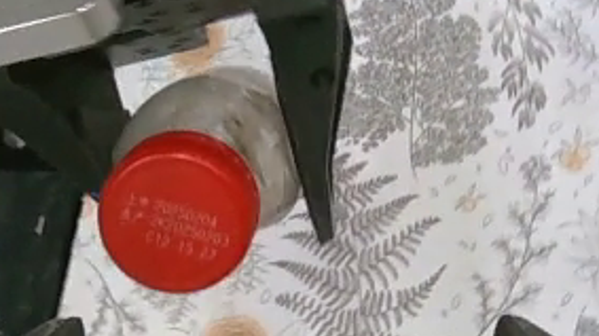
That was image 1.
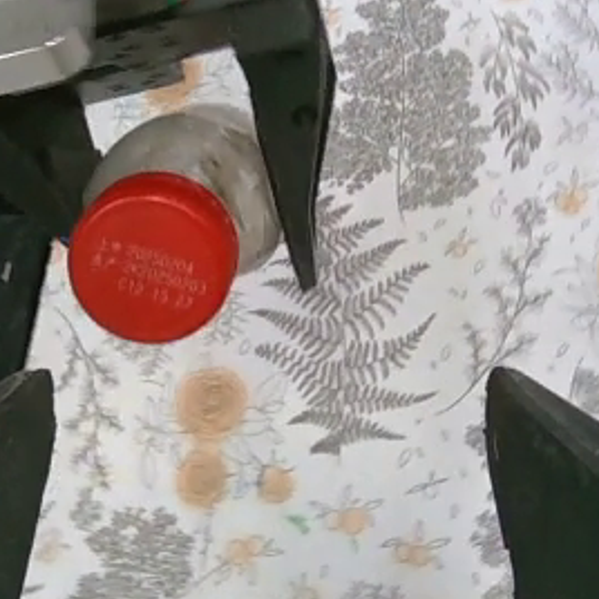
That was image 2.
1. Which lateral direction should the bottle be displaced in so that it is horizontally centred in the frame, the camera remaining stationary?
right
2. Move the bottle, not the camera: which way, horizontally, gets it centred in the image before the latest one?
right
